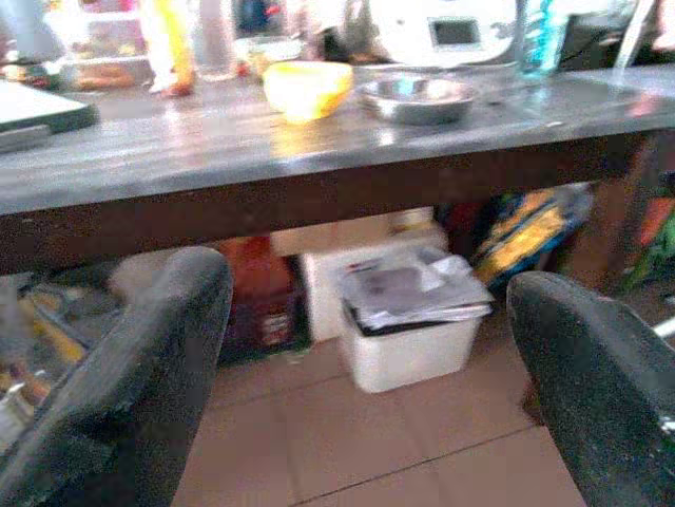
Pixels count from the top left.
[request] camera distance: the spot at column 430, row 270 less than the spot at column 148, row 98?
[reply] No
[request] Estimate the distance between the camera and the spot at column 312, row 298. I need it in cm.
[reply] ~108.6 cm
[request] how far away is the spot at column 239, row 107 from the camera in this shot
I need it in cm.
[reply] ~60.2 cm
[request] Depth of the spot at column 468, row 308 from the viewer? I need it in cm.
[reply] ~95.3 cm
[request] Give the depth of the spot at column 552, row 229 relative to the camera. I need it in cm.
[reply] ~93.8 cm
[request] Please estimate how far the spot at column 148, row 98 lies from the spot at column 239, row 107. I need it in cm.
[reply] ~17.4 cm
